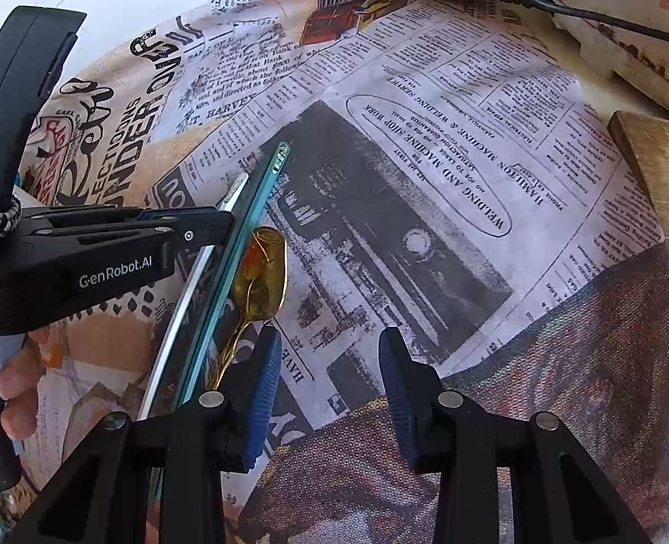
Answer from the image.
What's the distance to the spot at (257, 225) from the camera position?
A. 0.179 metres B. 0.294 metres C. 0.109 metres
A
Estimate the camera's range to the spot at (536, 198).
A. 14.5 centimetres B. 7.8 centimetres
A
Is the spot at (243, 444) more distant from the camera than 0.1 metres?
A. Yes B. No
B
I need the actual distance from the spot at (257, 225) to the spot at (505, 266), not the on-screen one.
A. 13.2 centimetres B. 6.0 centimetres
A
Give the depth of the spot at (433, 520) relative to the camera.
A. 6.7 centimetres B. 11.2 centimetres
B
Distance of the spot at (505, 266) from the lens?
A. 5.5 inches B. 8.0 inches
A
